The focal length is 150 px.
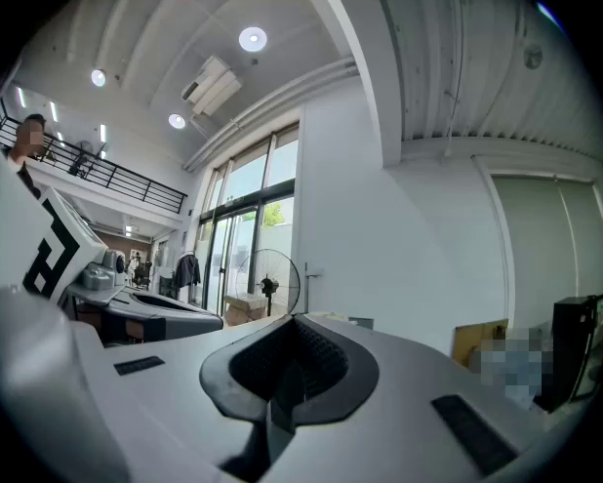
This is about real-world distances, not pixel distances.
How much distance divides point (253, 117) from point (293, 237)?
3056 mm

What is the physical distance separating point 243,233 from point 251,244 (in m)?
0.33

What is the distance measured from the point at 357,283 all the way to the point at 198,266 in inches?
128.72

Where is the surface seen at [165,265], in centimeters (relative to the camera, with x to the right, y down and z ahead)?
(-395.6, 72.1, 335.2)

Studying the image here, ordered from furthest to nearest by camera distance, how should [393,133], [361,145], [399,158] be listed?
[361,145] > [399,158] > [393,133]

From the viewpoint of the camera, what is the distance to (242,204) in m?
2.74

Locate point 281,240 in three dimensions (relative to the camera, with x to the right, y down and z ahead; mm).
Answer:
(-302, -14, 2209)

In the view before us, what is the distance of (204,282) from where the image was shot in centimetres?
288.1

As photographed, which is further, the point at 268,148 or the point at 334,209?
the point at 268,148

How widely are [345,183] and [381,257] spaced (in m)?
0.90

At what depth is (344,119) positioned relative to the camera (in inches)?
70.90

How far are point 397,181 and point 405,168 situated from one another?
195mm

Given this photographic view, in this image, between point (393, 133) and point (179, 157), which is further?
point (179, 157)

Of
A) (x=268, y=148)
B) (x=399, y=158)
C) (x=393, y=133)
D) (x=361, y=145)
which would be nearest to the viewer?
(x=393, y=133)

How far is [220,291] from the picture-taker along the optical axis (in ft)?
8.55

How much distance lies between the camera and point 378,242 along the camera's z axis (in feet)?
4.41

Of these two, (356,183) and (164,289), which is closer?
(356,183)

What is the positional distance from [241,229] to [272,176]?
1.19 meters

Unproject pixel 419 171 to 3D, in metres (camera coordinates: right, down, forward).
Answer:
(1.263, -0.749, 1.256)

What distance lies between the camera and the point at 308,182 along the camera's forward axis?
1.85 meters

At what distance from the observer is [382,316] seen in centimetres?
118.0

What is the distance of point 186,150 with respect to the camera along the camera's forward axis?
3585 mm

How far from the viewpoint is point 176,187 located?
3.74 metres
